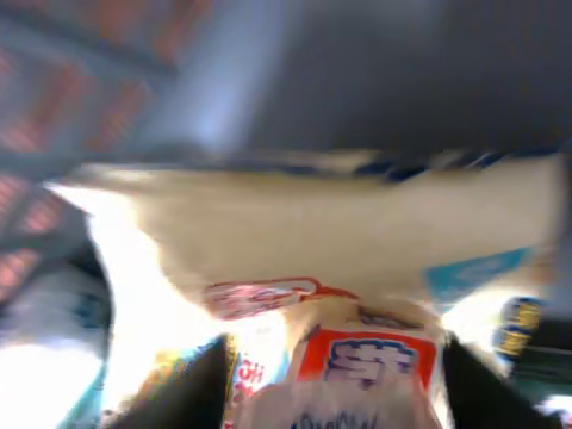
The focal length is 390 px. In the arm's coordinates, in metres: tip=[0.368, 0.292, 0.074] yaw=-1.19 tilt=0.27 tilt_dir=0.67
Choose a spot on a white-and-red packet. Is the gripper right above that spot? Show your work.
White-and-red packet: pixel (329, 238)
Where the gripper would land: (339, 283)
Gap right in the image ≈ -0.002 m
Gap up in the image ≈ 0.025 m
Image right, in the arm's axes = (cos(yaw), sin(yaw)) = (cos(-1.19), sin(-1.19)) = (0.372, -0.928)
Image up, in the arm's axes = (-sin(yaw), cos(yaw)) = (0.928, 0.372)
Move = gap right × image right + gap up × image up = -0.002 × (0.372, -0.928) + 0.025 × (0.928, 0.372) = (0.022, 0.011) m
Goal = tip + move = (0.368, 0.292) + (0.022, 0.011) = (0.390, 0.303) m
Distance to move = √(0.022² + 0.011²) = 0.025 m
Lined up (within 0.02 m)? 0.025 ≥ 0.02, so no
